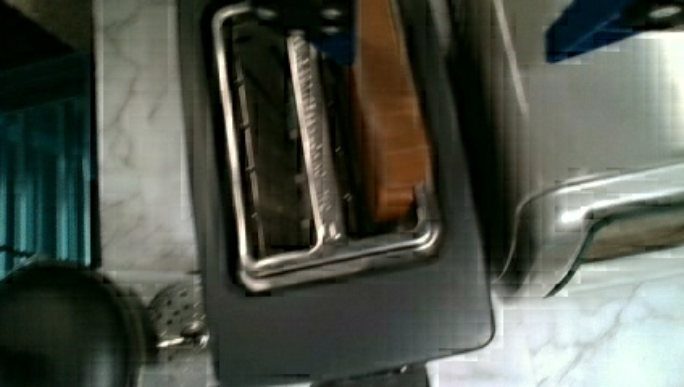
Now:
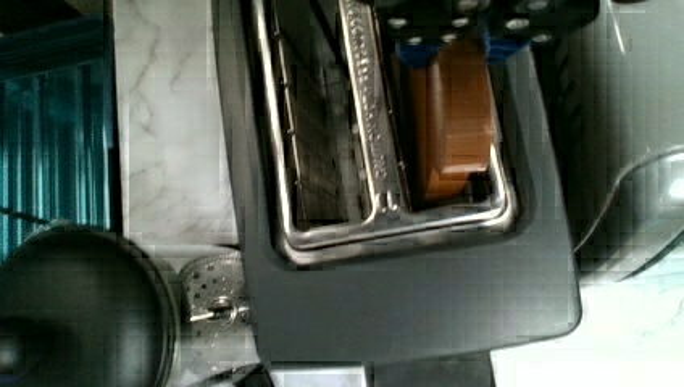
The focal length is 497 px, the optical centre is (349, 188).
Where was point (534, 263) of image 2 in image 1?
[457, 285]
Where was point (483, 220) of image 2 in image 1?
[414, 245]
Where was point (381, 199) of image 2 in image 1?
[326, 229]
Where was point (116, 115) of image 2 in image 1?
[96, 149]
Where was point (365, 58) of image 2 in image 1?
[313, 104]
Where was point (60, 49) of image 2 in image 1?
[43, 86]
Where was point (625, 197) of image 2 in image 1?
[524, 225]
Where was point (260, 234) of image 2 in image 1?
[219, 264]
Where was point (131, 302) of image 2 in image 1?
[101, 326]
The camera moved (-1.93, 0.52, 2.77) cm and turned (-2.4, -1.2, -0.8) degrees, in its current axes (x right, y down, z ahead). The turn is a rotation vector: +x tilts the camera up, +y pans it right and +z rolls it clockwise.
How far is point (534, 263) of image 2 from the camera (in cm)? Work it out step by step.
In image 1: (457, 285)
Lens distortion: small
Without the rotation = (457, 285) rotated by (2.4, 1.2, 0.8) degrees = (466, 266)
Disparity in x = 466 - 534 = -68 px
Pixels from centre = 466 - 349 = 117 px
Depth = (focal length × move right - pixels from centre × move ahead) / disparity = (497 × (-1.93) - 117 × 2.77) / (-68) = (-959.21 - 324.09) / (-68) = -1283.3 / (-68) = 18.9 cm
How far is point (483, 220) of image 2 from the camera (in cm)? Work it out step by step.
In image 1: (414, 245)
Lens distortion: small
Without the rotation = (414, 245) rotated by (2.4, 1.2, 0.8) degrees = (424, 225)
Disparity in x = 424 - 483 = -59 px
Pixels from centre = 424 - 349 = 75 px
Depth = (focal length × move right - pixels from centre × move ahead) / disparity = (497 × (-1.93) - 75 × 2.77) / (-59) = (-959.21 - 207.75) / (-59) = -1166.96 / (-59) = 19.8 cm
